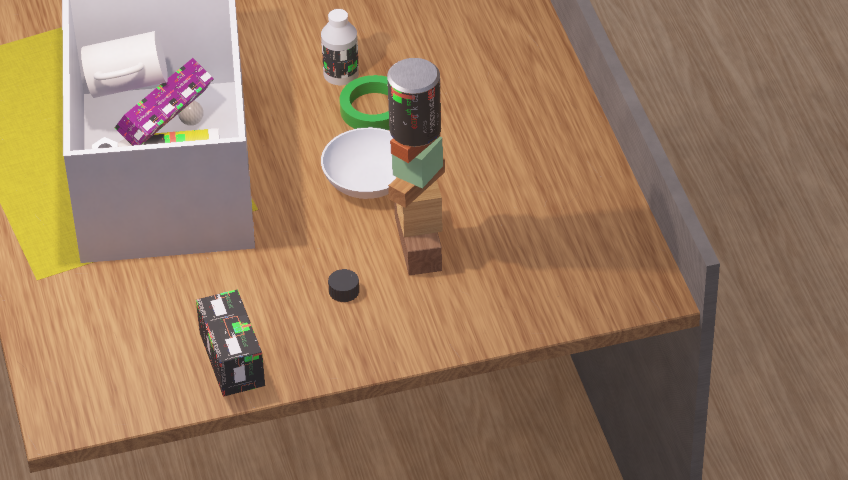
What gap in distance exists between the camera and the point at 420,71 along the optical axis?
3784 millimetres

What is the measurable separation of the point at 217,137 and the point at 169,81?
11.7 centimetres

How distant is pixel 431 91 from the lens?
376.9cm

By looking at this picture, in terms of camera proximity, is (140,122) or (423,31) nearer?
(140,122)

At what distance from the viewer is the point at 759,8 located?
5.466 m

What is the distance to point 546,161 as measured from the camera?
13.613 feet

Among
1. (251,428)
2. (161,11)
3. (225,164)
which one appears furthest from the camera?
(251,428)

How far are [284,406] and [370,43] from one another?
776 mm

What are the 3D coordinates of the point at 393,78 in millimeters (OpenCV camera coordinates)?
(-43, -226, 3775)

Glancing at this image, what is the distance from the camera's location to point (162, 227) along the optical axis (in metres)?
3.978

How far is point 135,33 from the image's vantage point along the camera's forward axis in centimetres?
419.4

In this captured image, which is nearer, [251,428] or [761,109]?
[251,428]

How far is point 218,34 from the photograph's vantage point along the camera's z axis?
4.212 metres

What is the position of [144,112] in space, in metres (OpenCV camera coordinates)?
(-0.422, -0.192, 4.078)

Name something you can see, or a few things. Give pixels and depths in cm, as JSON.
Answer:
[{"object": "ball", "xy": [191, 114], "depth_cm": 418.8}, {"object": "box", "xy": [164, 103], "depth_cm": 410.6}]

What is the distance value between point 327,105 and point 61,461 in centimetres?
79.1

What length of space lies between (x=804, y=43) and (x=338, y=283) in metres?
1.755

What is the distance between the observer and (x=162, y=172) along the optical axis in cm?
390.0
